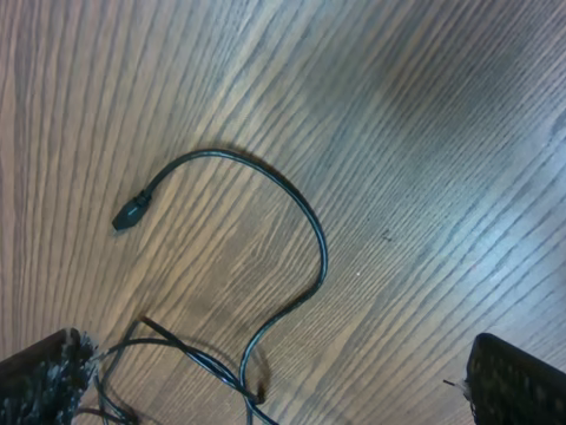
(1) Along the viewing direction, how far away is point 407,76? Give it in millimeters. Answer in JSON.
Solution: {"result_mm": 204}
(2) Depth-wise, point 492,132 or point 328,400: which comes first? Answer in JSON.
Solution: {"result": "point 492,132"}
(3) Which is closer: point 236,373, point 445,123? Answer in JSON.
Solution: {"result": "point 445,123"}
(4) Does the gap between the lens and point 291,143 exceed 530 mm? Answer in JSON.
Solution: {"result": false}
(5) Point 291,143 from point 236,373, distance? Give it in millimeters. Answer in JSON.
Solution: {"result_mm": 217}
